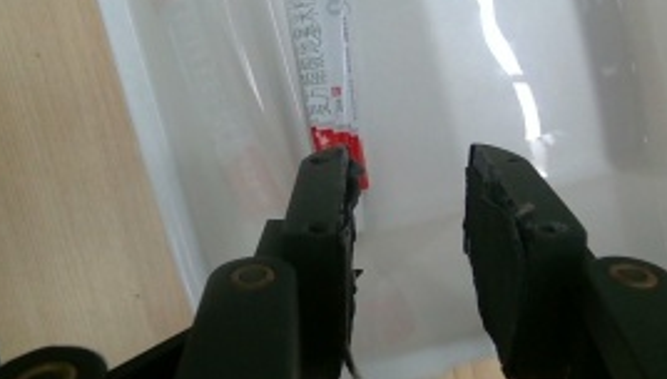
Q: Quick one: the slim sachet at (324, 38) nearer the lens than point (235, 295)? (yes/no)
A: no
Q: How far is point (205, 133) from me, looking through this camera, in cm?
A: approximately 25.7 cm
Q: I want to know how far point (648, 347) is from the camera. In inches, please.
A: approximately 2.3 in
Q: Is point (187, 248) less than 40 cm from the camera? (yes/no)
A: yes
